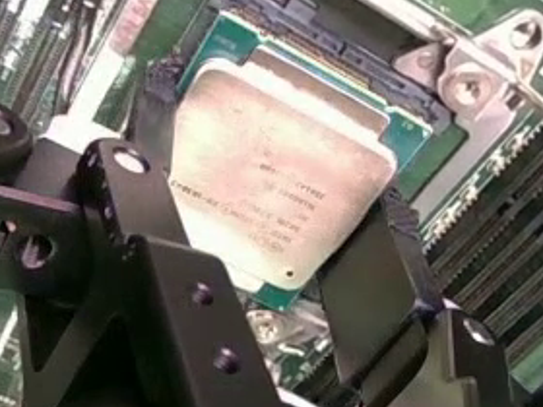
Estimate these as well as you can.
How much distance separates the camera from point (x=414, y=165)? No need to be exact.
Point (x=414, y=165) sits about 16 centimeters away.
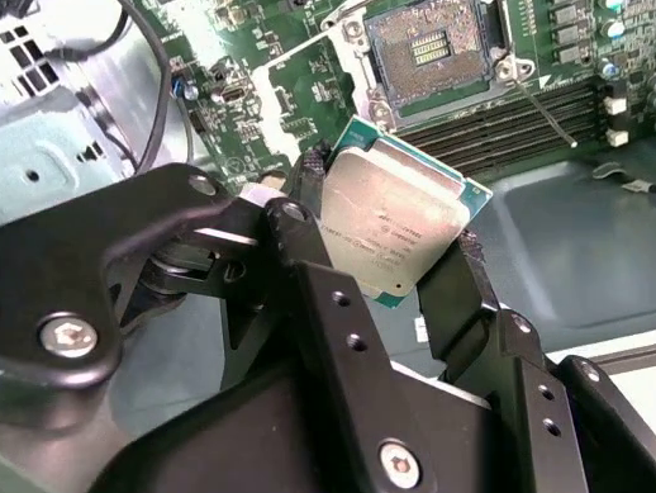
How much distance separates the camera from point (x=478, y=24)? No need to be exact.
Point (x=478, y=24) sits about 26 centimeters away.
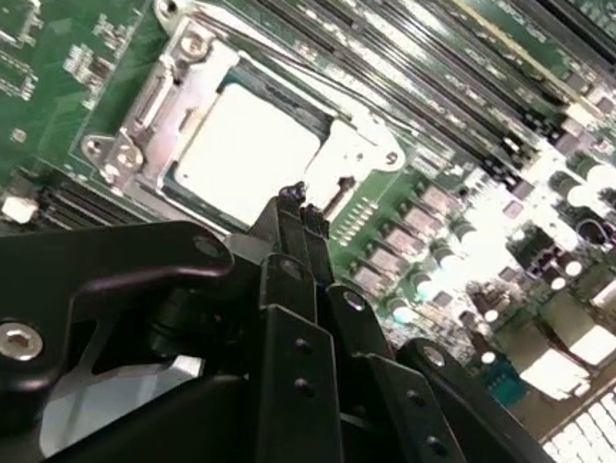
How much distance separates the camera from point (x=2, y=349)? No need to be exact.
Point (x=2, y=349) sits about 6 centimeters away.
